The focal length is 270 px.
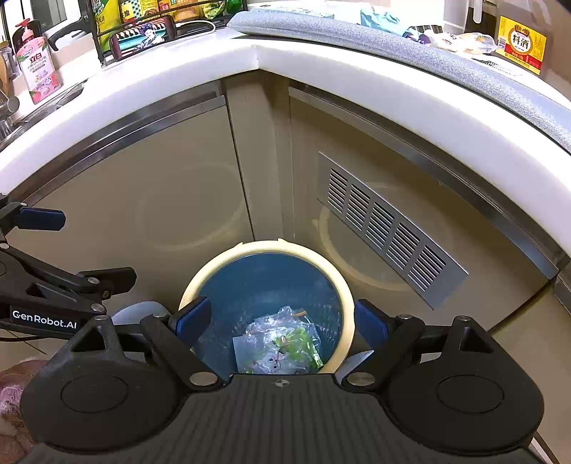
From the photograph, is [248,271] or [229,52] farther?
[248,271]

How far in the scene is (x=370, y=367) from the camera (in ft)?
0.203

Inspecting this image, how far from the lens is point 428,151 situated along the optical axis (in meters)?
0.188

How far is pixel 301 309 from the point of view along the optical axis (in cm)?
63.0

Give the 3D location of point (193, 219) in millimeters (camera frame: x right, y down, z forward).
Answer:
(-149, -31, 424)

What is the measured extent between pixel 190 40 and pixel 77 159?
1.168ft

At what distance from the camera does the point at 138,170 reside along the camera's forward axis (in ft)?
1.015

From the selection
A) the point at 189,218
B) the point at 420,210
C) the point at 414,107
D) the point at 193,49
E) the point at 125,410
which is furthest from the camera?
the point at 189,218

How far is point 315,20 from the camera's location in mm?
223

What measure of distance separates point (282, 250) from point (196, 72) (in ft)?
1.081

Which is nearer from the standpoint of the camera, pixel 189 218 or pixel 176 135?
pixel 176 135

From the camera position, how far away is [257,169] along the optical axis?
0.439 meters

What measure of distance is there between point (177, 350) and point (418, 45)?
0.890 feet

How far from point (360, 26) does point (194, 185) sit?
0.311 metres

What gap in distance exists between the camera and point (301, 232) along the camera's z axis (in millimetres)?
516

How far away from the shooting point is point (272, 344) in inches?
23.12

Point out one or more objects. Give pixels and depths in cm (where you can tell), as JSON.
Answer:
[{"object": "round bin", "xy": [267, 246], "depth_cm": 49.0}, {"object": "yellow bottle", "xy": [523, 45]}, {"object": "metal vent grille", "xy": [388, 232], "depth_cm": 29.3}, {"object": "grey mat", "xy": [392, 39], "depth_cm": 18.0}, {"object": "plastic wrapper", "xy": [475, 41]}]

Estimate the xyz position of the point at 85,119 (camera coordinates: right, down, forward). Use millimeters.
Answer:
(-220, -132, 213)
